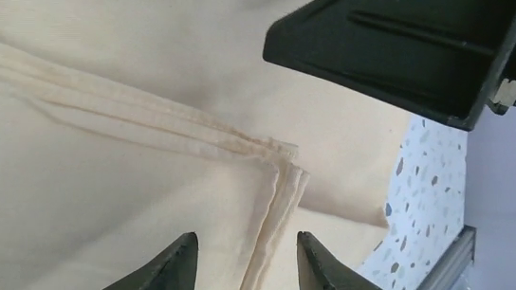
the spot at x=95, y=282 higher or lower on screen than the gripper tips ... lower
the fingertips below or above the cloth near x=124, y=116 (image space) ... below
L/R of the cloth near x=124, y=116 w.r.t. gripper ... left
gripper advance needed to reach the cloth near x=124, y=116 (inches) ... 2
